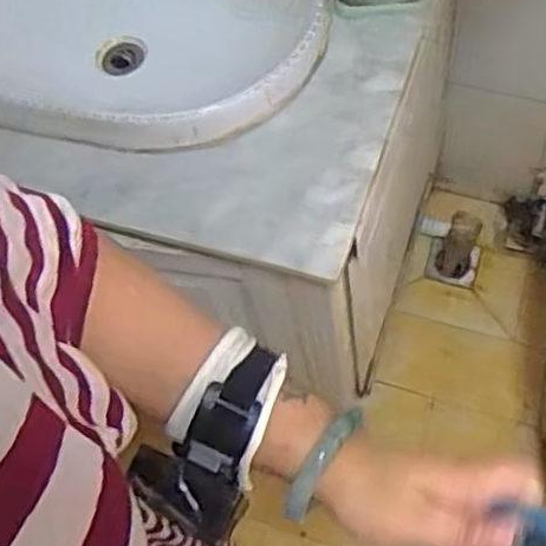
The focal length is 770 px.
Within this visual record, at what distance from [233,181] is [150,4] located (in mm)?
368

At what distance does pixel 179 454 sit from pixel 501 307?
3.841 feet

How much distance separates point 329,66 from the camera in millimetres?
923

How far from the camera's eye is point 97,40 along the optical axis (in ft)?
3.527

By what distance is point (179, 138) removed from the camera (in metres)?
0.865

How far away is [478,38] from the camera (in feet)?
4.037

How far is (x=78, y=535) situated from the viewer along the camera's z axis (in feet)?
1.109

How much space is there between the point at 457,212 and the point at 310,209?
85.4cm

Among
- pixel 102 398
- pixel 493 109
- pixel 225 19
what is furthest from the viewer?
pixel 493 109

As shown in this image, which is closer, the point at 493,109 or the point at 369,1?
the point at 369,1

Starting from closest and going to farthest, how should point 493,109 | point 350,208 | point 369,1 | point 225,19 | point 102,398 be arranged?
point 102,398, point 350,208, point 369,1, point 225,19, point 493,109

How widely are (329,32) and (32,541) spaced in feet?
2.552

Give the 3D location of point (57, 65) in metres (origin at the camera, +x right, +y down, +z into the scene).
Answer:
(-0.297, -0.287, 1.072)

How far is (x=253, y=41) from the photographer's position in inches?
40.23

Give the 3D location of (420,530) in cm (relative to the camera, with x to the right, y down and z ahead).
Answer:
(7.9, 13.6, 42.1)

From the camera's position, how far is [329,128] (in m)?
0.875

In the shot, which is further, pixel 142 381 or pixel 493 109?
pixel 493 109

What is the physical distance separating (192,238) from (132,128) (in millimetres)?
145

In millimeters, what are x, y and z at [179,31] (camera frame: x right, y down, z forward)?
(-131, -337, 1065)

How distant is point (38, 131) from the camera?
0.886m

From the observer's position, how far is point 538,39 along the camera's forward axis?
117.3 centimetres

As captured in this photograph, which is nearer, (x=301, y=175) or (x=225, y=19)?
(x=301, y=175)

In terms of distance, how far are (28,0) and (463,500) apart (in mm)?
930
